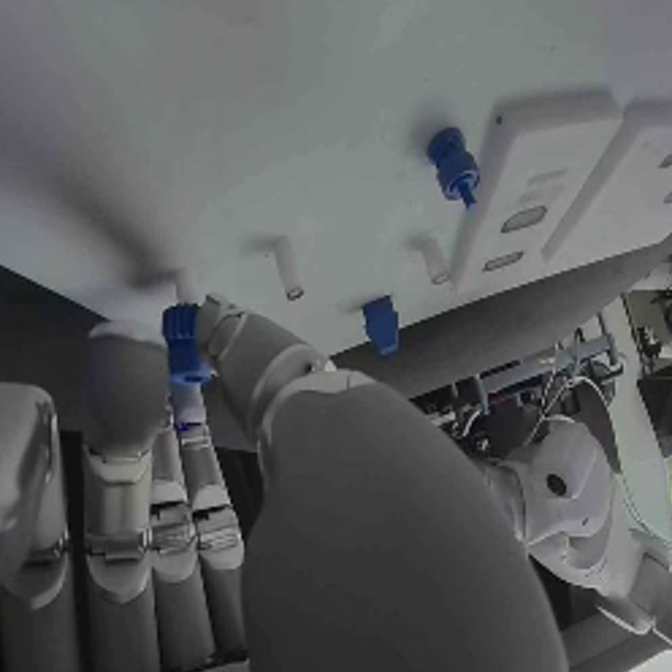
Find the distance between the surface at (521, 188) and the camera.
about 14.4cm
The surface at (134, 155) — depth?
about 8.3cm
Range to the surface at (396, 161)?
about 12.5cm
